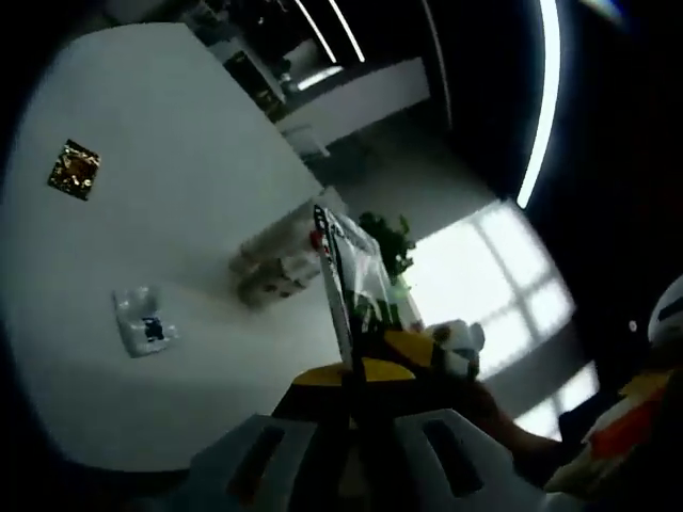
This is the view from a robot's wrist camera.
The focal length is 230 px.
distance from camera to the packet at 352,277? 14 centimetres
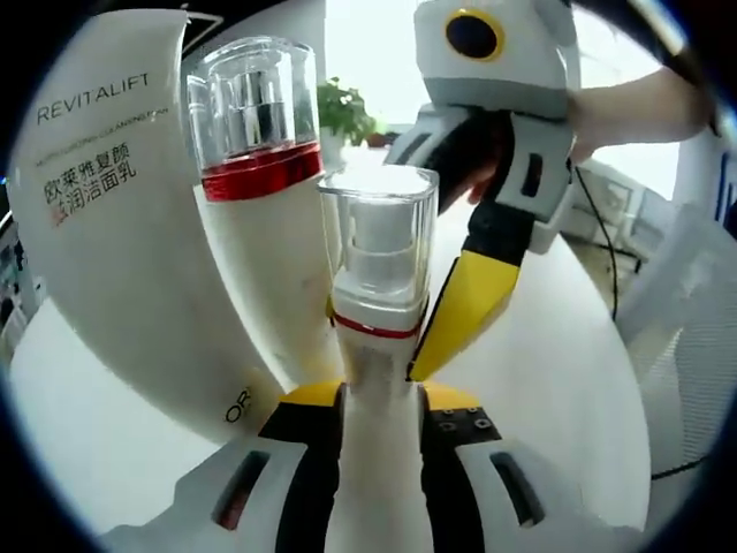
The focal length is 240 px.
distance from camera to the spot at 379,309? 7 centimetres
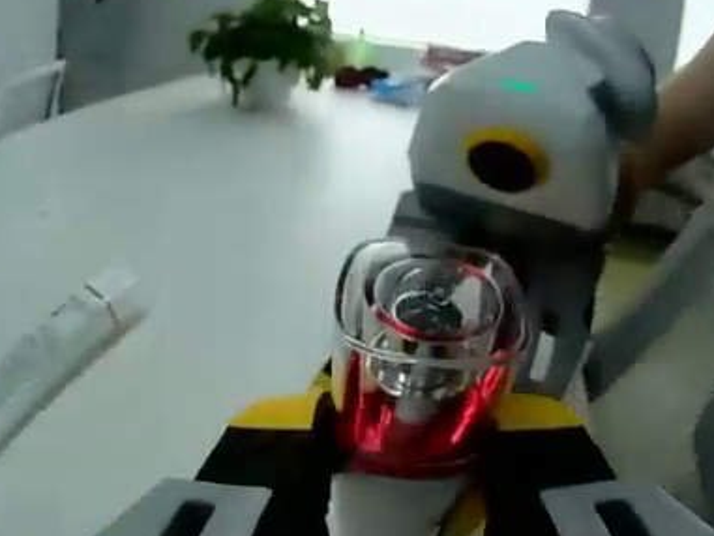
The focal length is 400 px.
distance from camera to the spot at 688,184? 174 centimetres
